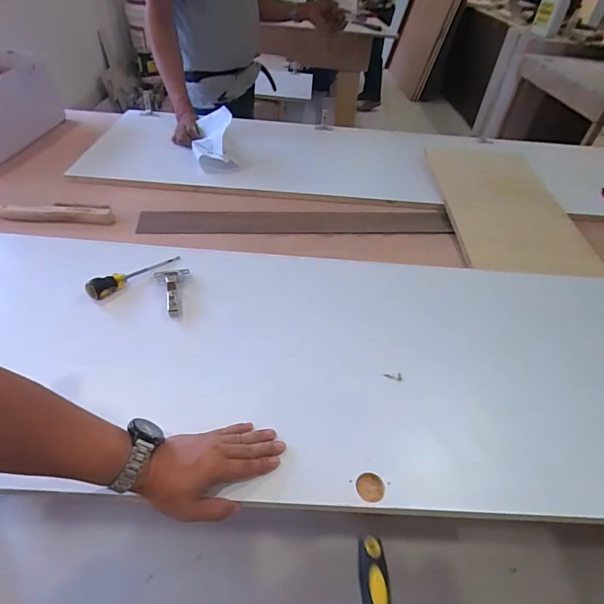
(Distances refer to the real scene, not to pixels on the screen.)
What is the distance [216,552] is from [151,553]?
17.1 cm

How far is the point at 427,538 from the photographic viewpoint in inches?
45.33

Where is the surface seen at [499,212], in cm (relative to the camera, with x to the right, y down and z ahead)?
(48.1, -21.7, 95.6)

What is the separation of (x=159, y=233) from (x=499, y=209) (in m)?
0.81

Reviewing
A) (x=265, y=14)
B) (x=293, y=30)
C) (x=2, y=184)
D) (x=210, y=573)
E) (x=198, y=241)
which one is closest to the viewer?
(x=198, y=241)

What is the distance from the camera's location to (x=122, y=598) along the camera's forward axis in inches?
38.70

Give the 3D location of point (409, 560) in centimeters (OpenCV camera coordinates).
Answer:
(29.9, 72.1, 109.7)

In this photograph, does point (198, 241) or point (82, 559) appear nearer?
point (198, 241)

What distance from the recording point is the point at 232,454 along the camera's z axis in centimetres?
46.3

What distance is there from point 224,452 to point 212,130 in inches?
34.41

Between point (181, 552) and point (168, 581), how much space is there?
0.232ft

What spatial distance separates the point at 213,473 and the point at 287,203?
2.251ft

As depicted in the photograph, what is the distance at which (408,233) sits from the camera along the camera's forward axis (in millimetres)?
914

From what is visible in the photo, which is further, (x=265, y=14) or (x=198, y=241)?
(x=265, y=14)

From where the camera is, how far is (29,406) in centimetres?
35.1

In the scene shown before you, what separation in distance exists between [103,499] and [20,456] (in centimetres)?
96.4

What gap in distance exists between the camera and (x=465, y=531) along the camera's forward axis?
1.16m

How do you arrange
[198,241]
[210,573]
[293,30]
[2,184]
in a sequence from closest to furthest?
[198,241] < [2,184] < [210,573] < [293,30]

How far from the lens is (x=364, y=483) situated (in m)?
0.49

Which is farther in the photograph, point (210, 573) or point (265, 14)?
point (265, 14)

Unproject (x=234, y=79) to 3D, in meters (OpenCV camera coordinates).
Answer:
(-0.222, -0.736, 1.305)

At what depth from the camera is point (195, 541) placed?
1096mm

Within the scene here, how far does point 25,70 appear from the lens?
3.829ft
